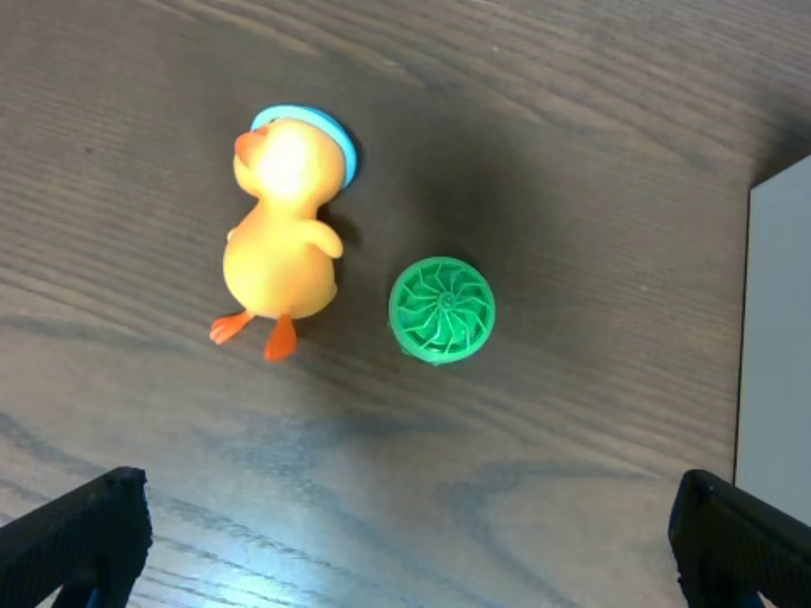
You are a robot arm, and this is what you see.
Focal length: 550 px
If the gripper drifted off the duck and ended up over the green toy, which way did it drift, right or left?
Answer: Right
Supposing the image were spun a quarter turn twice, would the duck lie to the left or right of the green toy?
Answer: Right
If the photo were flipped upside down, which of the duck or the green toy would end up nearer the top edge?
Answer: The green toy
